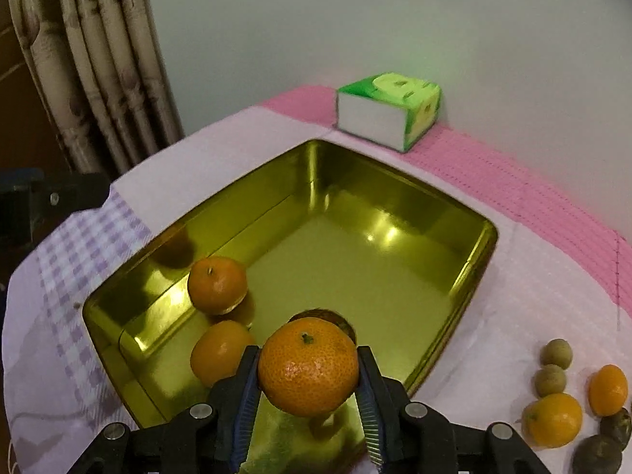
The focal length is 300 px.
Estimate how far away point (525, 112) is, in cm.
25.7
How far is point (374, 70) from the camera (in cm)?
37.0
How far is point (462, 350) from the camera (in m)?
0.174
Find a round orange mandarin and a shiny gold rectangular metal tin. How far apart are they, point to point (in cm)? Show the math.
Round orange mandarin: at (308, 366), depth ≈ 9.8 cm
Shiny gold rectangular metal tin: at (405, 222), depth ≈ 23.7 cm
Gap in the image plane ≈ 11.3 cm
Depth gap = 23.7 - 9.8 = 13.9 cm
Straight-line distance = √(gap in the image plane² + depth gap²) = √(11.3² + 13.9²) = 17.9 cm
